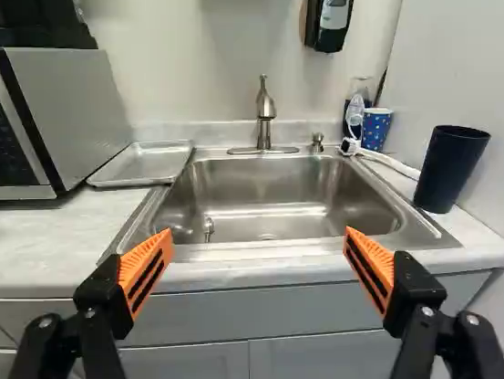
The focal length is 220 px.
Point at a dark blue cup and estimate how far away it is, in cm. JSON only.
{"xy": [451, 169], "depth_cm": 41.3}
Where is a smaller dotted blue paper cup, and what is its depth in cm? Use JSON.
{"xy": [375, 129], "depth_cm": 70.6}
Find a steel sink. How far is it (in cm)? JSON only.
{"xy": [271, 195], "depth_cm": 80.4}
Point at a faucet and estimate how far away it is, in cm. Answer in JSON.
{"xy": [265, 116], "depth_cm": 69.8}
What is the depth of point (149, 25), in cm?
67.8
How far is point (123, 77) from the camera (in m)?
0.74
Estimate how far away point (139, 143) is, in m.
0.82
